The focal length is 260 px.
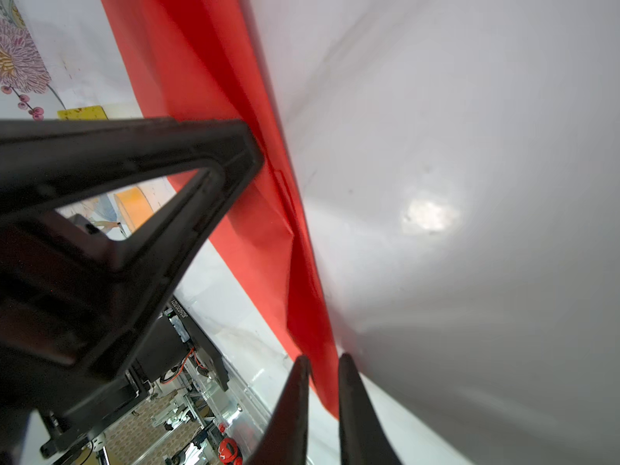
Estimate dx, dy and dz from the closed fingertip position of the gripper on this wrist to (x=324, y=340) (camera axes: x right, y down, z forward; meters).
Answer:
(0.003, -0.007, 0.007)

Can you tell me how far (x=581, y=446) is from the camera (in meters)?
0.05

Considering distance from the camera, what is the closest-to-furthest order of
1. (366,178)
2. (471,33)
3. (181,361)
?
(471,33) → (366,178) → (181,361)

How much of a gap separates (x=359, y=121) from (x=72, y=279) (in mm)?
83

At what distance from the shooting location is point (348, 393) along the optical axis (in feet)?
0.24

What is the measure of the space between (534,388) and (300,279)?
6.7 centimetres

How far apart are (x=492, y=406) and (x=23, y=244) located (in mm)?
118

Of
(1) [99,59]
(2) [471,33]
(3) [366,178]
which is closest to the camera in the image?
(2) [471,33]

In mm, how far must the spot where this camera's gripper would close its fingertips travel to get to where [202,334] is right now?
285

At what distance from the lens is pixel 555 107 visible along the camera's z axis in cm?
3.3

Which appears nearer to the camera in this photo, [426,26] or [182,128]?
[426,26]

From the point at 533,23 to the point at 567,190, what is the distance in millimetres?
22

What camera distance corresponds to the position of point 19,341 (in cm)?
6.2

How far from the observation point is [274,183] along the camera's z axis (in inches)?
3.33

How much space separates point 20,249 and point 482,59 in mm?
101

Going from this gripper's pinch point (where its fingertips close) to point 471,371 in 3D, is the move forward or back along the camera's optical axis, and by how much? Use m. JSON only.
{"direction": "back", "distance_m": 0.035}

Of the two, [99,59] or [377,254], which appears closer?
[377,254]

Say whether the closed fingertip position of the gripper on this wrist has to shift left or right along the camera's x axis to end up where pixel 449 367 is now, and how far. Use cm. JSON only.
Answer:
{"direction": "right", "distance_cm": 3.3}

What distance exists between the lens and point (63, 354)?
0.07 metres

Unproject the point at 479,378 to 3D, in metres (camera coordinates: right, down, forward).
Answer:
(0.040, 0.032, 0.061)

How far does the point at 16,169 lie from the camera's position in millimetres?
51

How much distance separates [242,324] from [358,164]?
6.29 inches

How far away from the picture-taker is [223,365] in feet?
1.05

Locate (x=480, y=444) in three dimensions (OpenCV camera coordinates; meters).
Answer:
(0.046, 0.053, 0.070)

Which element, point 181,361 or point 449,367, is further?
point 181,361

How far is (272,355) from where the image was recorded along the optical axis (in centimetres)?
16.7

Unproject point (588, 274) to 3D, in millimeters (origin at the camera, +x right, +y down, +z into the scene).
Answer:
(43, 6, 38)
